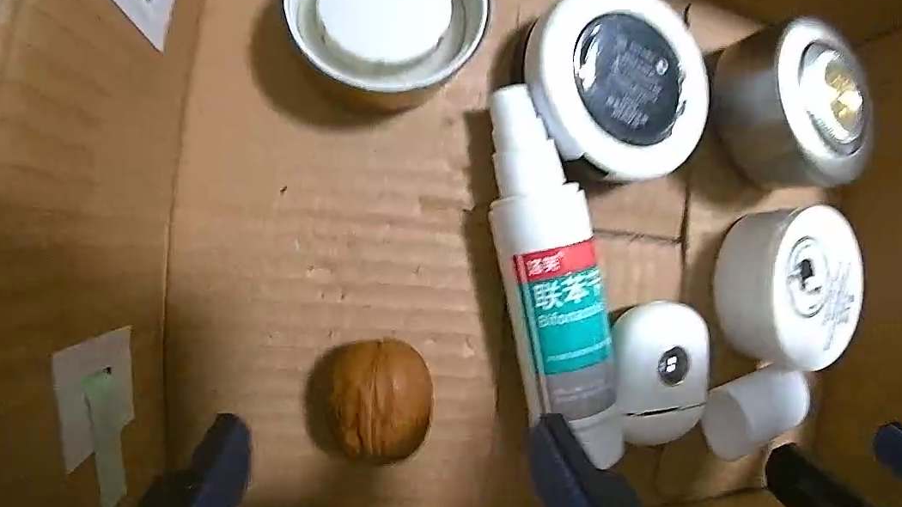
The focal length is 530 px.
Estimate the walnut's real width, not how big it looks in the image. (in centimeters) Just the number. 3.0
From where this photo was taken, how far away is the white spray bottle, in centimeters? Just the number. 15.3
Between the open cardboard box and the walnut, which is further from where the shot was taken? walnut
